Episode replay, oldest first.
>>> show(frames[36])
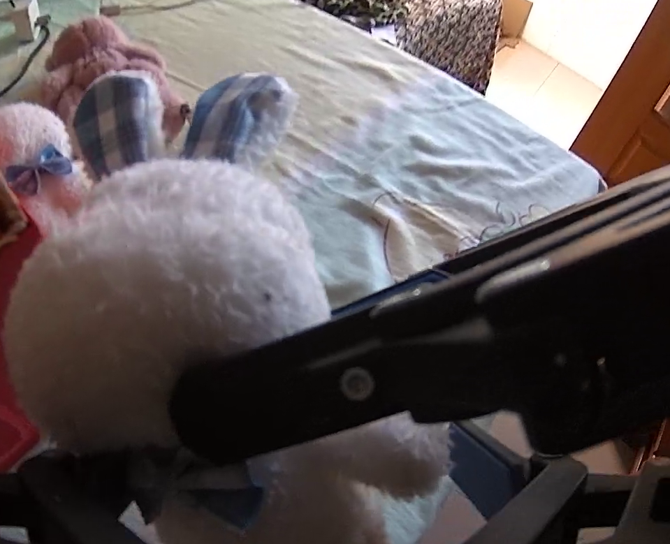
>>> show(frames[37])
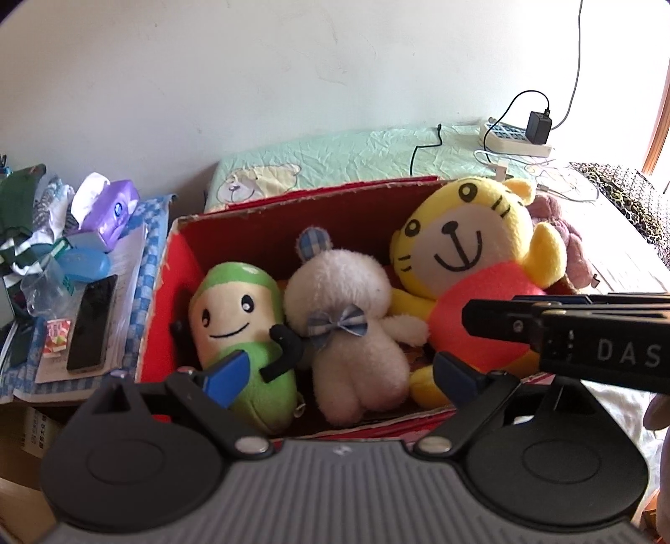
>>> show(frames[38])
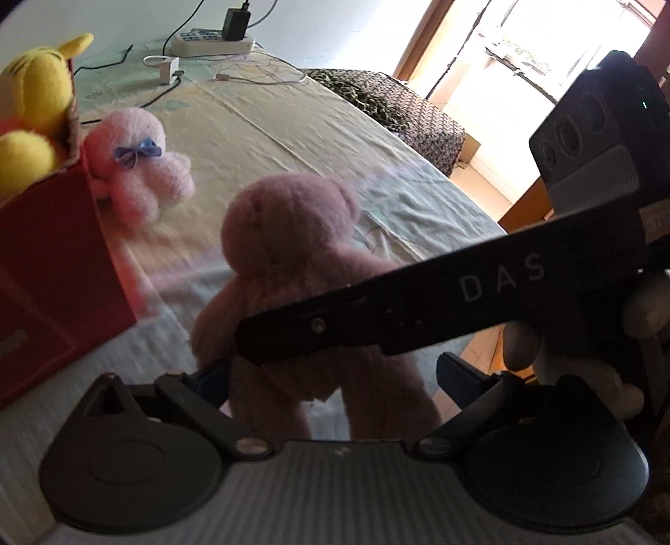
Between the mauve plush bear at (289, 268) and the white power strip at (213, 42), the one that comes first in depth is the mauve plush bear.
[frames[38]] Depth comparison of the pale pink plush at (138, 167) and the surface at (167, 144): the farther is the surface at (167, 144).
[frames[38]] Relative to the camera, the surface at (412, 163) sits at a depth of 421 mm.
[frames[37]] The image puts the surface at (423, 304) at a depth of 223 mm.
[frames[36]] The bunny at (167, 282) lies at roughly 87 mm from the camera.
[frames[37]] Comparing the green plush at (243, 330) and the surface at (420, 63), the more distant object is the surface at (420, 63).
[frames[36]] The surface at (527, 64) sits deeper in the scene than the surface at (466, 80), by 1104 mm.
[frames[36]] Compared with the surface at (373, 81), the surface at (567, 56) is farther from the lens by 1801 mm.
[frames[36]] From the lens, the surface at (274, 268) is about 95 mm away.
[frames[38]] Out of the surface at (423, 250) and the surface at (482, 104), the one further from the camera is the surface at (482, 104).
